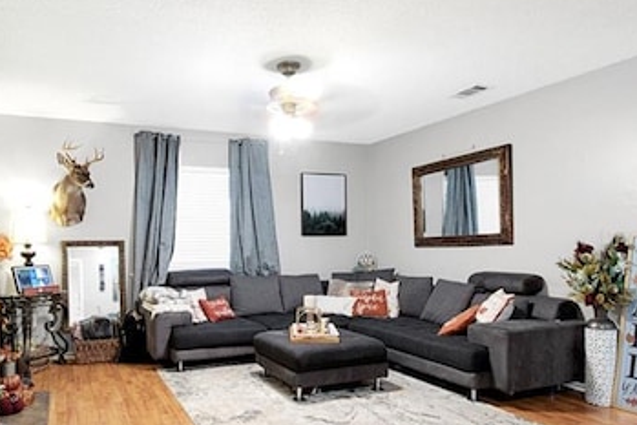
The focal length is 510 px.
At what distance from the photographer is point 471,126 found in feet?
18.5

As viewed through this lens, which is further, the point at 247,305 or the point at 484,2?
the point at 247,305

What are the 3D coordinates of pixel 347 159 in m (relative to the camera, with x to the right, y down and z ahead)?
(0.35, -0.69, 7.15)

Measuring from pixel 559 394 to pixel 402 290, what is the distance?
1.96m

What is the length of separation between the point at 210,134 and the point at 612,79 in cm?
399

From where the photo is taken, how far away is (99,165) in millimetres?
5517

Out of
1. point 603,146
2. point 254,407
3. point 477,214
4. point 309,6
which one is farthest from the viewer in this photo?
point 477,214

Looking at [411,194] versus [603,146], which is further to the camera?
[411,194]

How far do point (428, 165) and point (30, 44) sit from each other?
4.29m

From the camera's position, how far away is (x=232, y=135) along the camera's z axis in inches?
249

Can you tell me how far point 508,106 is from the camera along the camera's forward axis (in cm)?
527

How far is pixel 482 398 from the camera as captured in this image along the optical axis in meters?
4.06

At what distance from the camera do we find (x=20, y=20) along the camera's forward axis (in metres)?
2.98

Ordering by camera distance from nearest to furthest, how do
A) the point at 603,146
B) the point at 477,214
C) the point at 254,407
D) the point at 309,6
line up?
1. the point at 309,6
2. the point at 254,407
3. the point at 603,146
4. the point at 477,214

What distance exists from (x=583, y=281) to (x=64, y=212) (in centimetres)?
490

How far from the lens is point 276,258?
639cm

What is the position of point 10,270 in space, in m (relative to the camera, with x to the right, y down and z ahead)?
(-3.18, 0.60, 4.83)

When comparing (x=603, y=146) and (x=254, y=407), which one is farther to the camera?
(x=603, y=146)

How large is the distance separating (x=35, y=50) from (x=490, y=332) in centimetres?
390

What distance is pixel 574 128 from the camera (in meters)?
4.67

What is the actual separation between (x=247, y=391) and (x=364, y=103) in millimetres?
2934

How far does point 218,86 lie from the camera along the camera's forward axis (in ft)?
14.5

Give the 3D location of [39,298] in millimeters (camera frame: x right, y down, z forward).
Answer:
(-2728, 835, 4593)
